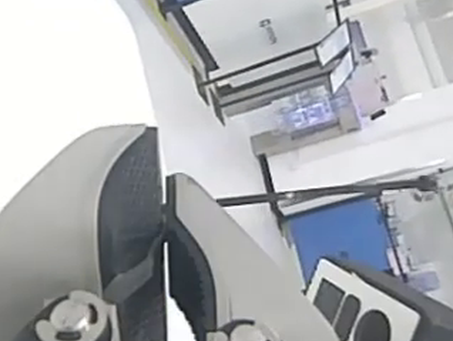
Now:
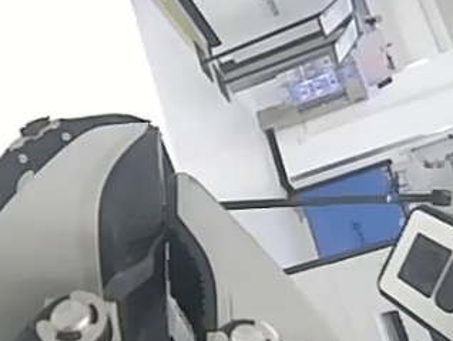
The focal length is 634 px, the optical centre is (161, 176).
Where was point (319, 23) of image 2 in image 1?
[316, 53]
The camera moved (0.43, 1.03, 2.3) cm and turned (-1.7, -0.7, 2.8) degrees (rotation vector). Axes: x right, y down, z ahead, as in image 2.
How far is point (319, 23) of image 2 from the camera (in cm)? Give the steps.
In image 1: (316, 53)
Lens distortion: small
Without the rotation = (316, 53) rotated by (1.7, 0.7, -2.8) degrees = (319, 25)
Shift in y = 25 - 23 = 2 px, too small to triangulate
Estimated depth: about 424.6 cm
